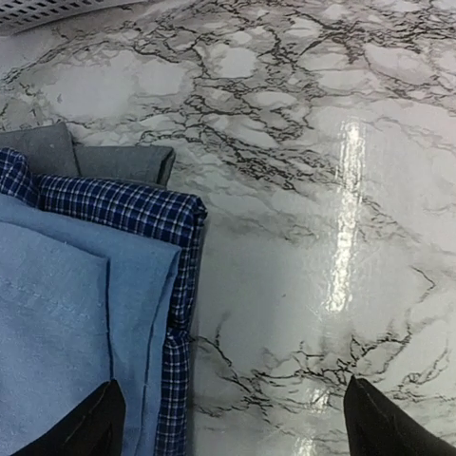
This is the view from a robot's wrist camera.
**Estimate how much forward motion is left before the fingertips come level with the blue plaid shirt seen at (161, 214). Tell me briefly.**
Approx. 50 mm.

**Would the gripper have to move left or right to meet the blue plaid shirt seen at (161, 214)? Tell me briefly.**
Left, that's it.

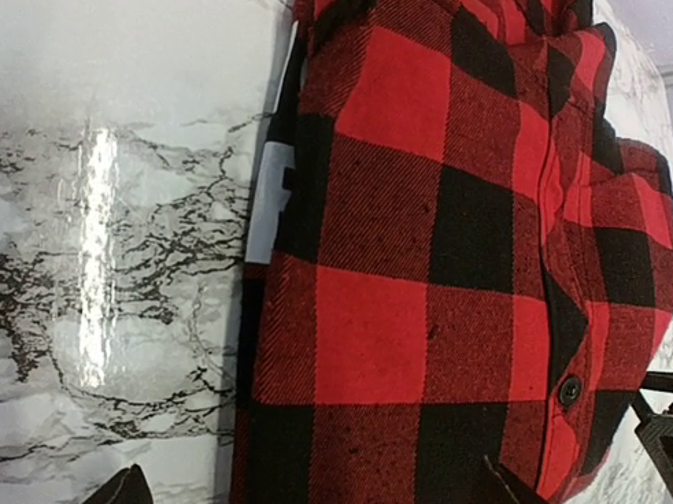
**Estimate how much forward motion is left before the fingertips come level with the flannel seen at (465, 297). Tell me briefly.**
Approx. 67 mm.

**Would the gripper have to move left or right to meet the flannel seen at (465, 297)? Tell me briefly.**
Right, that's it.

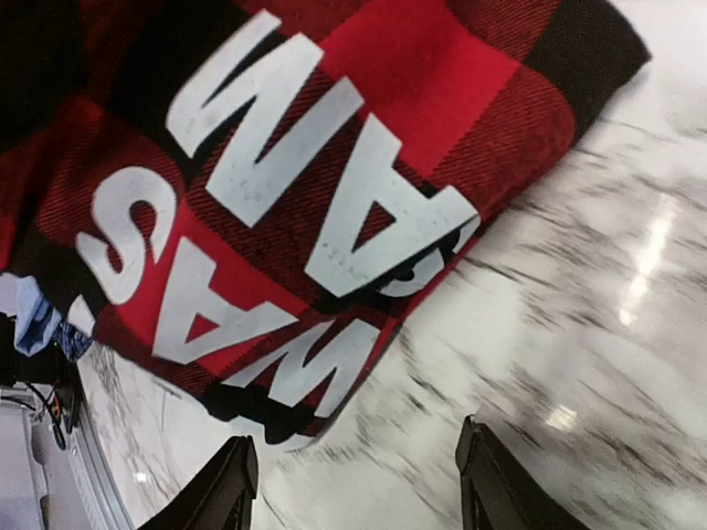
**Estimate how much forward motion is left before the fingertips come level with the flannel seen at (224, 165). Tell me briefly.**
Approx. 18 mm.

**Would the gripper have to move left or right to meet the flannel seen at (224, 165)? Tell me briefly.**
Left, that's it.

